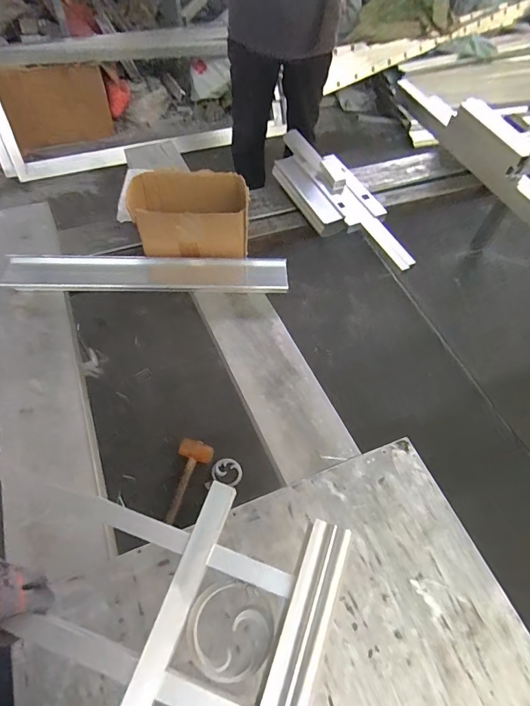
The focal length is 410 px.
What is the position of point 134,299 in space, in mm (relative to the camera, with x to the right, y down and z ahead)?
(-508, -208, 1584)

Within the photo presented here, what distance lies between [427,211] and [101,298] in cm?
119.8

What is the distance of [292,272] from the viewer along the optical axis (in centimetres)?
172.9

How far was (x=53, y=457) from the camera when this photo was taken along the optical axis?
2.365ft

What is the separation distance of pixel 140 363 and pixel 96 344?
178mm

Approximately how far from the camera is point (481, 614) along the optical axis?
602 mm

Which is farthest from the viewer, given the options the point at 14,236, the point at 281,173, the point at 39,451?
the point at 281,173

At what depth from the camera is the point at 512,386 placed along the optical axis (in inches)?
78.40

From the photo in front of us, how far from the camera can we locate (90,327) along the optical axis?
156.0 cm

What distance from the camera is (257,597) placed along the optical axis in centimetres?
48.9

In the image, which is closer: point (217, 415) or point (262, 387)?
point (262, 387)

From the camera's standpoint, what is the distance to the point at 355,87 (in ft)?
8.062

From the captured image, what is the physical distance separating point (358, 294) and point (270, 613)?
1.460 meters

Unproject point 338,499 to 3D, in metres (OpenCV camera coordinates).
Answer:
(0.123, 0.247, 0.683)

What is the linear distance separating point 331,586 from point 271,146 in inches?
87.09

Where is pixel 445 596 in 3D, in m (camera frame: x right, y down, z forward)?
(0.273, 0.368, 0.613)

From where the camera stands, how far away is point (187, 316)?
64.40 inches

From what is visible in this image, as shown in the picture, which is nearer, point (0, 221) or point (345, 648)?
point (345, 648)

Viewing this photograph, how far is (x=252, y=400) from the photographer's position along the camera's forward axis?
78.7cm

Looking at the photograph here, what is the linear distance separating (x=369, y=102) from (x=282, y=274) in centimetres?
216.3

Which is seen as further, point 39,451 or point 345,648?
point 39,451

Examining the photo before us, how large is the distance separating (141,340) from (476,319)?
1.638 metres

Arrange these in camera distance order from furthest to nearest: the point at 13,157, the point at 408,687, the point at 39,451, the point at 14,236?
the point at 13,157 > the point at 14,236 > the point at 39,451 > the point at 408,687
